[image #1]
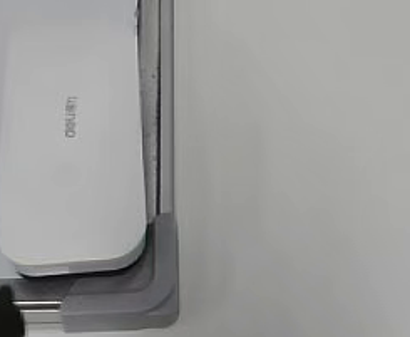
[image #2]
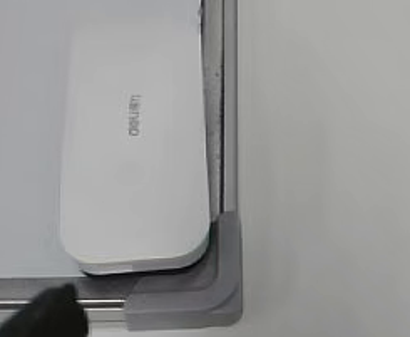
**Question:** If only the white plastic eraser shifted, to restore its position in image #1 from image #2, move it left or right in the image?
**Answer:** left

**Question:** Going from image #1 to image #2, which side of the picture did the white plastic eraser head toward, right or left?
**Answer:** right

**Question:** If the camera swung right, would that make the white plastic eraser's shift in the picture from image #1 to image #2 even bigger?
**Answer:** no

